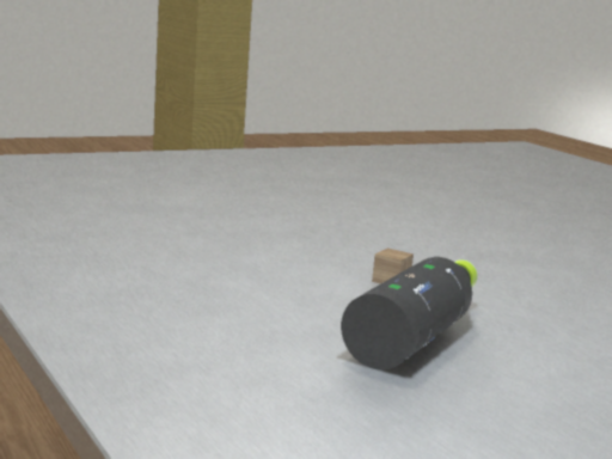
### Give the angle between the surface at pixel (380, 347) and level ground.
roughly 90°

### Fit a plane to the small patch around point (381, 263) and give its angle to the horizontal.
roughly 89°

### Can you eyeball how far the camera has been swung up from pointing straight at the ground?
roughly 75°

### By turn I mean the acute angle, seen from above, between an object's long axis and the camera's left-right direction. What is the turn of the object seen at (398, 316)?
roughly 61°

